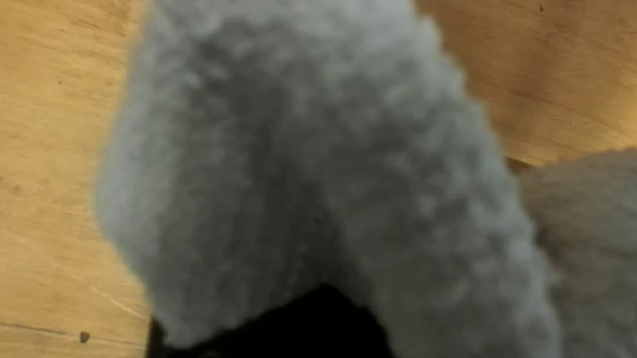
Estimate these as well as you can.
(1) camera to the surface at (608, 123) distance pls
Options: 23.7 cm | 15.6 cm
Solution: 23.7 cm
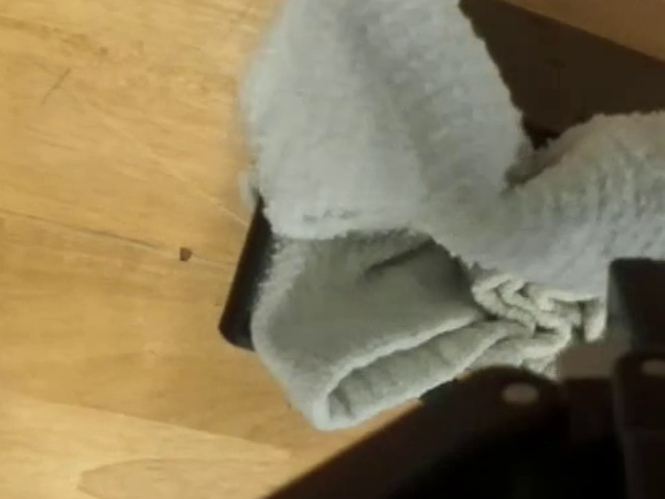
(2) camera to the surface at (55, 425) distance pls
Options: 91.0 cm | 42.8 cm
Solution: 42.8 cm
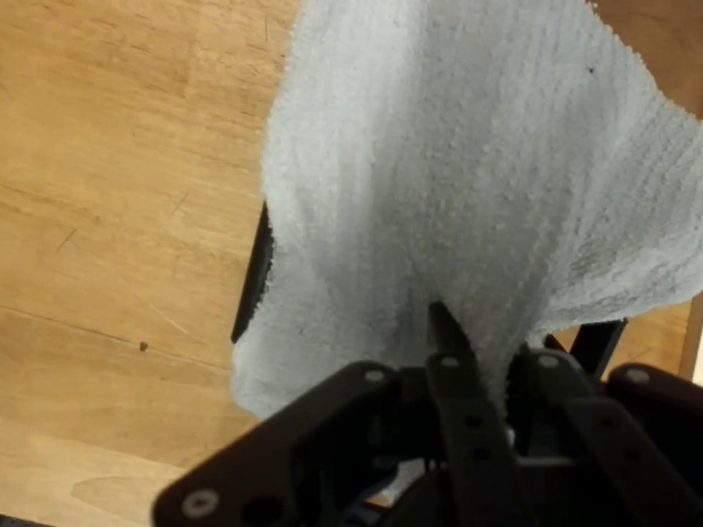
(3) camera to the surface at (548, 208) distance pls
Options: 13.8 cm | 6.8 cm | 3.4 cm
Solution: 13.8 cm
